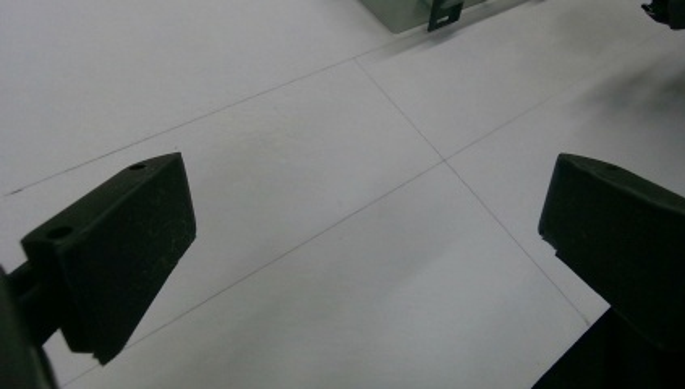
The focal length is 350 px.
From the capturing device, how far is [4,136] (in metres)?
0.176

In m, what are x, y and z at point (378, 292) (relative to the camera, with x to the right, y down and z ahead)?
(0.016, 0.045, 0.162)

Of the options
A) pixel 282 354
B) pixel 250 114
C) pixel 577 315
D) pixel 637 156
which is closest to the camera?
pixel 282 354

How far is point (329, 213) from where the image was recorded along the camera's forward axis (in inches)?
7.02

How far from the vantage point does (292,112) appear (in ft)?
0.674

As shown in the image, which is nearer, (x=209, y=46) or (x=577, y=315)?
(x=577, y=315)

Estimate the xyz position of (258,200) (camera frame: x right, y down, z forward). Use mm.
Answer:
(-42, 3, 177)

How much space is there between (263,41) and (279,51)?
0.014m

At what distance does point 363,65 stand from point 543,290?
0.551 feet

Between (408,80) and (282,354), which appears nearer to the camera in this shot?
(282,354)

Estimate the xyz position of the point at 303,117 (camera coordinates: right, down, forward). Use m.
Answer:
(-0.023, -0.045, 0.205)

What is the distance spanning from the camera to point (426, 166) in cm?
19.9

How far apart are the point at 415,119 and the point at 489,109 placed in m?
0.053

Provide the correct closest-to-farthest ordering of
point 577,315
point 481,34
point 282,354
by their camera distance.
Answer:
point 282,354, point 577,315, point 481,34

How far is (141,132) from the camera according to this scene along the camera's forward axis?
0.614 ft

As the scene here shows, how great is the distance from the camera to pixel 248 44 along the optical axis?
228 millimetres

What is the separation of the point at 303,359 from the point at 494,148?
0.159m

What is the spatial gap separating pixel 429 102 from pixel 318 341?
15.5 cm

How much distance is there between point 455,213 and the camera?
18.7 centimetres

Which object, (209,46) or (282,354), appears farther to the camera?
(209,46)

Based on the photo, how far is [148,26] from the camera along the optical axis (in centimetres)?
22.4

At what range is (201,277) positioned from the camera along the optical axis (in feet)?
0.511

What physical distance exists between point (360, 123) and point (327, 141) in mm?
24
